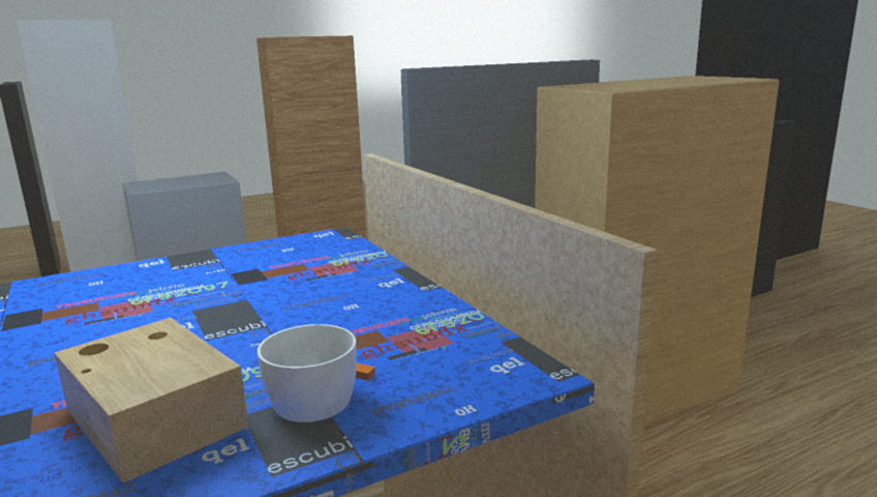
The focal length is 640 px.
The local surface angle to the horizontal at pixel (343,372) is 87 deg.
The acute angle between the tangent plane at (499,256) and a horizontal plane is 90 deg.
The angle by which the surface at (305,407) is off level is 77 deg.
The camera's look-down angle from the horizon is 18 deg.
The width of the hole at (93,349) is 30 mm.
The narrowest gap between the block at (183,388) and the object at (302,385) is 23 mm.
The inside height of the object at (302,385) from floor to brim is 67 mm.
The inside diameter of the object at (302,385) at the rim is 101 mm.
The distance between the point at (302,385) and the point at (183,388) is 114 mm.
